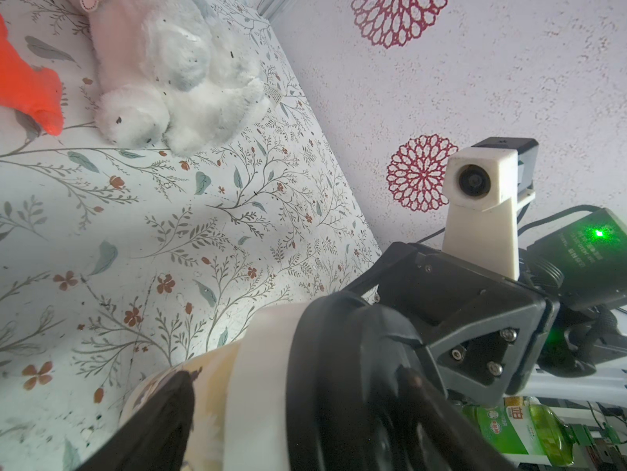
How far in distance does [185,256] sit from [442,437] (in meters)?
0.242

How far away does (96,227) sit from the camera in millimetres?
198

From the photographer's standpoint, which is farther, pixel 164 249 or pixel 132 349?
pixel 164 249

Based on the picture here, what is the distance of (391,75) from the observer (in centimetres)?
62.0

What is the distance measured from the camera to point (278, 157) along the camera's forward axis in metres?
0.441

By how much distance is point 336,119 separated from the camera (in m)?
0.708

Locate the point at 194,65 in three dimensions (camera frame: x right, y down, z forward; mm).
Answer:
(-90, -120, 193)

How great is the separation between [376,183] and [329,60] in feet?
1.031

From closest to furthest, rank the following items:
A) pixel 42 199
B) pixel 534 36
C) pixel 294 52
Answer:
pixel 42 199 < pixel 534 36 < pixel 294 52

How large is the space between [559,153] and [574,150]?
2.2cm

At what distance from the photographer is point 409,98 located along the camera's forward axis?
0.618 m

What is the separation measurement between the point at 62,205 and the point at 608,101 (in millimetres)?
792

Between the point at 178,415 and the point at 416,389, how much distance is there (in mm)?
73

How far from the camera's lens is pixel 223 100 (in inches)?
10.27

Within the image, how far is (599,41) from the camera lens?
0.470 metres

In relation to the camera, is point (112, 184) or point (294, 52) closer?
point (112, 184)

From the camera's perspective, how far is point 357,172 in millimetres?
727

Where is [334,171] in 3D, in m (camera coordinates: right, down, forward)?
(0.044, -0.137, 0.600)

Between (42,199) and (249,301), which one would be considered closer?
(42,199)

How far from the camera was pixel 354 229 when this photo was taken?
58.3 cm

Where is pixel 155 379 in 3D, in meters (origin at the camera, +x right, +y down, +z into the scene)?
(-0.117, 0.100, 0.190)

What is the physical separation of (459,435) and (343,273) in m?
0.420

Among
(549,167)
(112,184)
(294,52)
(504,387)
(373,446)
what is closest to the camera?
(373,446)
